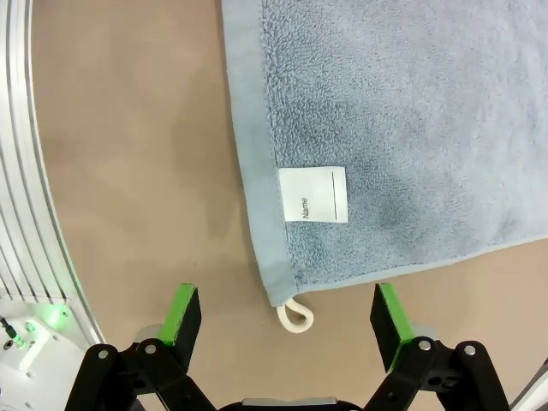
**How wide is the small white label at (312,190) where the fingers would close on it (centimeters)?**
Approx. 3.5 centimetres

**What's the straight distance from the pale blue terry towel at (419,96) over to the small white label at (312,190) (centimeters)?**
Approx. 7.9 centimetres

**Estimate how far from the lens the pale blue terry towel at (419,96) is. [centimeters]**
Approx. 14.9 centimetres

